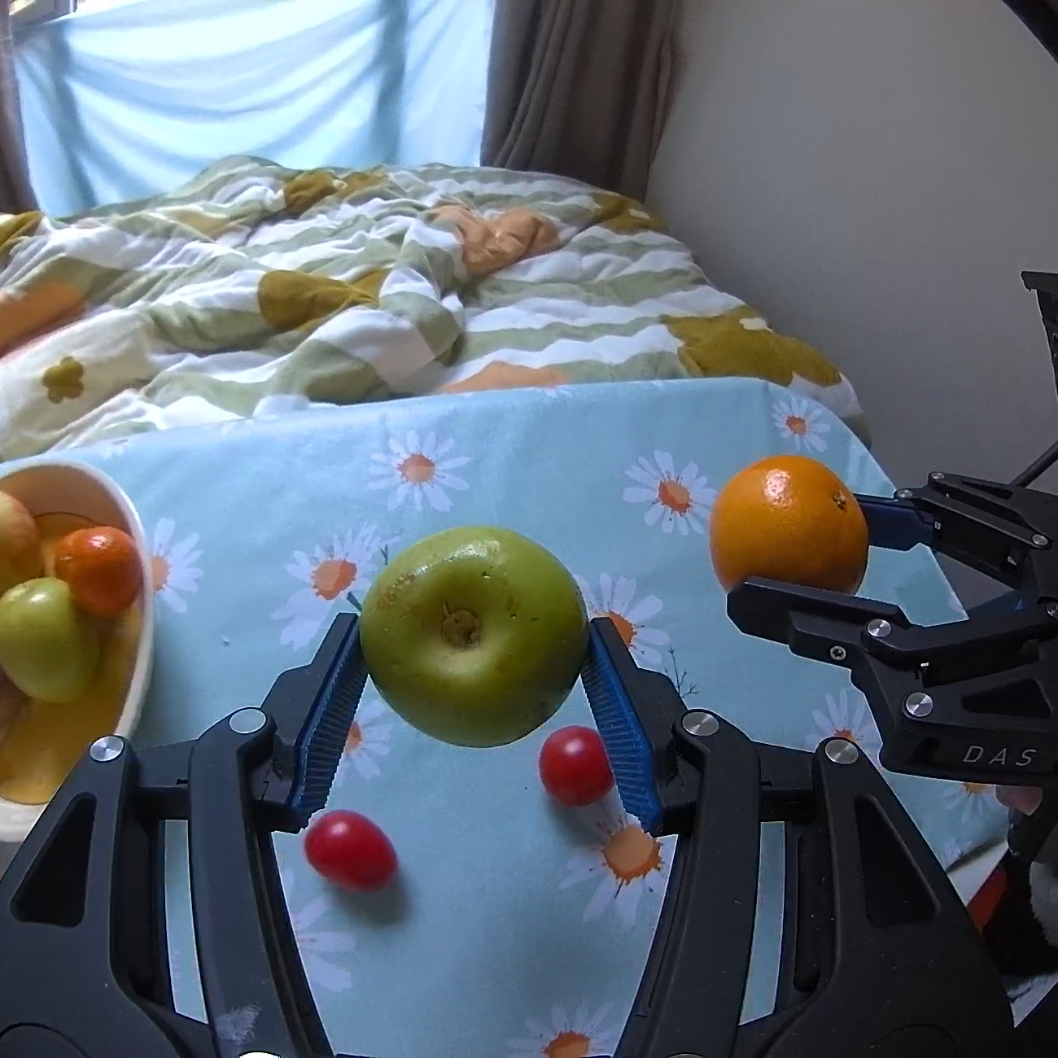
**Question:** Horizontally in the photo, is the path from the fruit bowl at column 142, row 570 to the green apple to the right or to the left?
[1] left [2] right
**Answer:** 2

**Question:** Judging by depth from the camera, is the green apple closer or farther than the fruit bowl at column 142, row 570?
[1] farther [2] closer
**Answer:** 2

**Question:** With an aperture of 0.9 inches, is the gripper wide enough for the green apple?
[1] No [2] Yes
**Answer:** 1

